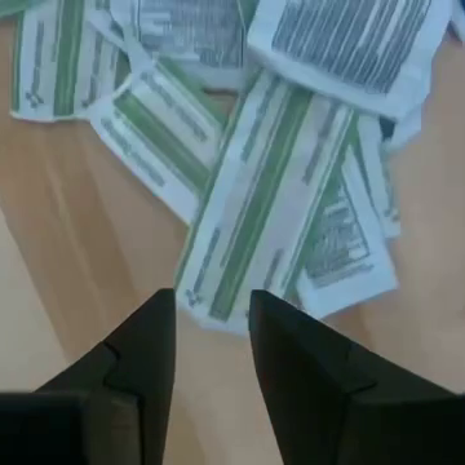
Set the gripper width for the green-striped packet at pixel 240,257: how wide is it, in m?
roughly 0.034 meters
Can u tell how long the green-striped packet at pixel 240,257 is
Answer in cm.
Best guess, 8.5 centimeters.
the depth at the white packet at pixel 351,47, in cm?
The camera is 12.4 centimeters from the white packet at pixel 351,47.
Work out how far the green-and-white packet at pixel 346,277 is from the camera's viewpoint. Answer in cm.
Close to 14.3 centimeters.
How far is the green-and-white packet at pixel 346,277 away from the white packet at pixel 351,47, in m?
0.073 meters
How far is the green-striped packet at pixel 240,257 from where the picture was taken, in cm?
Roughly 14.3 centimeters.
